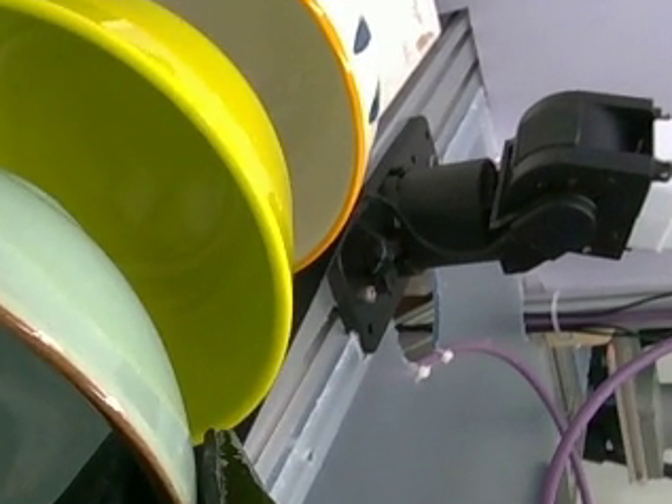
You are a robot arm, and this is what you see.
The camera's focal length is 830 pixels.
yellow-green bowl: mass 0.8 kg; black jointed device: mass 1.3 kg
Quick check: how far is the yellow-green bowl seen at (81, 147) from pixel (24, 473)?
They're about 6.9 centimeters apart.
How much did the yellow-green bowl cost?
Can't tell from the photo.
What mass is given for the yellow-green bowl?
0.8 kg
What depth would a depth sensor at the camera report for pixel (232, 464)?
It's about 11.7 centimeters away.
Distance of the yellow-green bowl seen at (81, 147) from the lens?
Depth: 16.8 centimeters.
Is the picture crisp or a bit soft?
A bit soft and slightly blurry.
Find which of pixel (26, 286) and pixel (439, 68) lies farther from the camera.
It would be pixel (439, 68).
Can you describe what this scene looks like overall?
Several bowls fill the left side, including a glossy yellow-green one and a pale green one with a brown rim. To the right, a black jointed device is mounted on a metal rail, with purple cables and a grey surface below it. The view is tilted.
